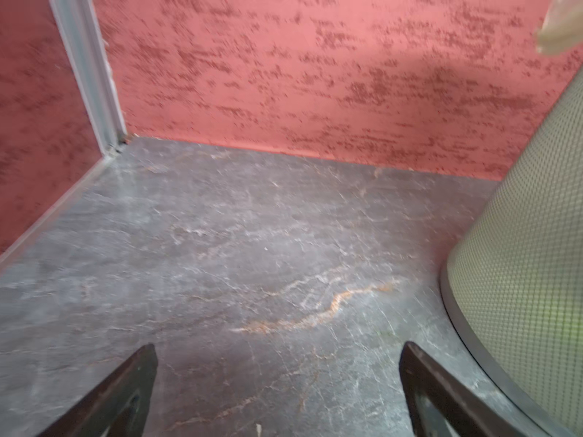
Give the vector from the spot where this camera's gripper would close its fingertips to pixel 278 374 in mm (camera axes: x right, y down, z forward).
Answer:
(-4, 62, 94)

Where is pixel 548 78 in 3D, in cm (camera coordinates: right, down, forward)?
(40.3, -20.7, 41.0)

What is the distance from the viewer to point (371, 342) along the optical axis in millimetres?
220

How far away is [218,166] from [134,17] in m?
0.226

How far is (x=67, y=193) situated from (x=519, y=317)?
54.1cm

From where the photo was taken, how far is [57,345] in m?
0.174

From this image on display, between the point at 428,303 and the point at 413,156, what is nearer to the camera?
the point at 428,303

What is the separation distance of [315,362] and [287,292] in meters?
0.063

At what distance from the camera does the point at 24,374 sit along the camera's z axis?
0.159 metres

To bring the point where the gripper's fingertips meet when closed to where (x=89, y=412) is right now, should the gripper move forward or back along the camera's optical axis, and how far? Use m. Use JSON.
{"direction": "back", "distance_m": 0.034}

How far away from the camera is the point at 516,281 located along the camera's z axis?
19.1cm

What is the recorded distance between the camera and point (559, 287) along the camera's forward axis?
0.168 meters

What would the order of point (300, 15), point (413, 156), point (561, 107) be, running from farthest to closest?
point (413, 156) → point (300, 15) → point (561, 107)

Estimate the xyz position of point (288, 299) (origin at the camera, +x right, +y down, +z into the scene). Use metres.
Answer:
(-0.003, 0.072, 0.236)

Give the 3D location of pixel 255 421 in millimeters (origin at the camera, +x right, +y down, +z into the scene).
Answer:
(-25, 129, 166)

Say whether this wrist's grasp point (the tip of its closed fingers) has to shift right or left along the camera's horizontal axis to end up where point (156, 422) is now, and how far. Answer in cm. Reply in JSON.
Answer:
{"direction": "left", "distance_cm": 8.2}

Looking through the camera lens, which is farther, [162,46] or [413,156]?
[413,156]

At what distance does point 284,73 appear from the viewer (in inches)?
15.23

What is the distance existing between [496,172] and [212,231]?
56.3 cm

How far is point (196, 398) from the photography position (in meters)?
0.168

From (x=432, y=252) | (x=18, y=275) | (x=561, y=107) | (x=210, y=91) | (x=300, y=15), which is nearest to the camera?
(x=561, y=107)

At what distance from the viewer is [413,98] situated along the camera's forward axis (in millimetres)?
420

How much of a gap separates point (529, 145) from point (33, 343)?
1.337ft

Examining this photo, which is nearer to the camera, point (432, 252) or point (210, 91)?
point (432, 252)

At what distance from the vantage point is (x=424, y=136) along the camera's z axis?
1.519 feet

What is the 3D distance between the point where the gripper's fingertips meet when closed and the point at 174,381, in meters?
0.126

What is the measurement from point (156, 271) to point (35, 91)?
0.899 ft
